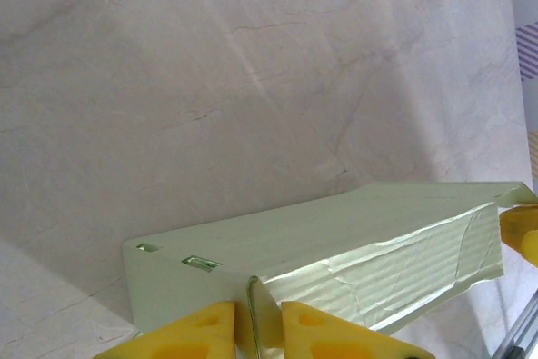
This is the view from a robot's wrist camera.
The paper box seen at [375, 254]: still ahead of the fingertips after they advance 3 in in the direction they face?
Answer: No.
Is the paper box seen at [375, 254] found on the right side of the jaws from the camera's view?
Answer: Yes.
